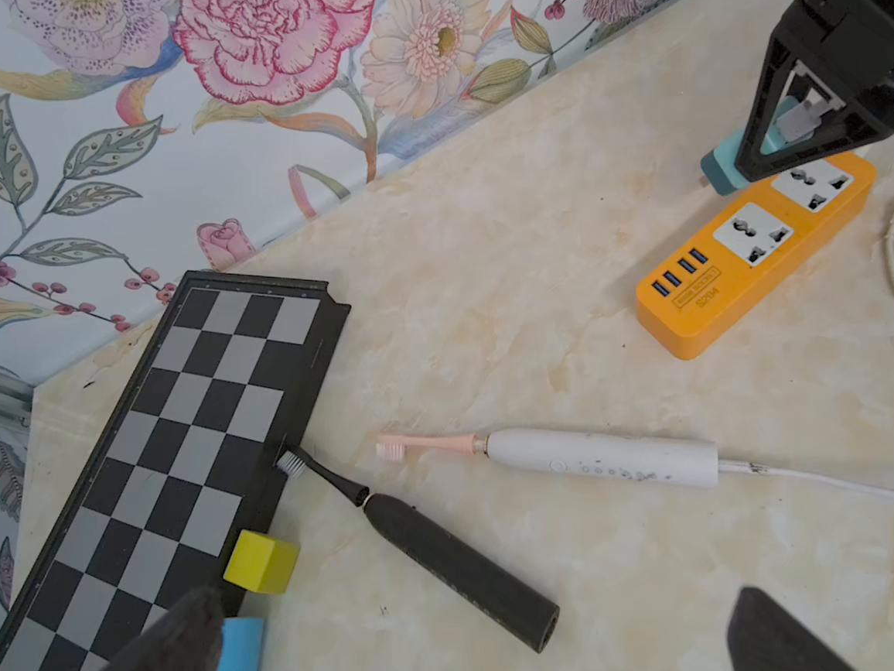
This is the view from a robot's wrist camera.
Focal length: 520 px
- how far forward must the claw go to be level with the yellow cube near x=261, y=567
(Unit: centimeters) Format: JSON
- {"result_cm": 16.7}
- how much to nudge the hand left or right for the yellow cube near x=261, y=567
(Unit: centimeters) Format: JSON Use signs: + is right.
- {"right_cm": -13.7}
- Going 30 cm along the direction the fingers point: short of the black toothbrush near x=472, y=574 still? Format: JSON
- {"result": false}
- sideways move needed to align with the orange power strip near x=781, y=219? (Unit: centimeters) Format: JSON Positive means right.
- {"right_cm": 18.7}
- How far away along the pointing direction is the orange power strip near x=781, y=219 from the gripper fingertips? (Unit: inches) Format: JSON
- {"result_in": 9.8}
